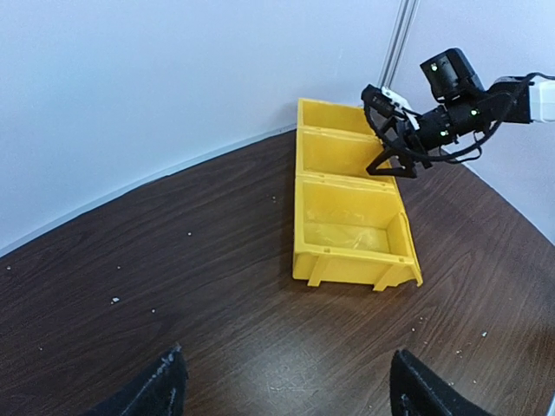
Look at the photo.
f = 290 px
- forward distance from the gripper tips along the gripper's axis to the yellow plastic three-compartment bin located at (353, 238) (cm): 30.3
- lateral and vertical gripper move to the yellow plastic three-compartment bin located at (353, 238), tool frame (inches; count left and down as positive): (-3.7, 4.4)
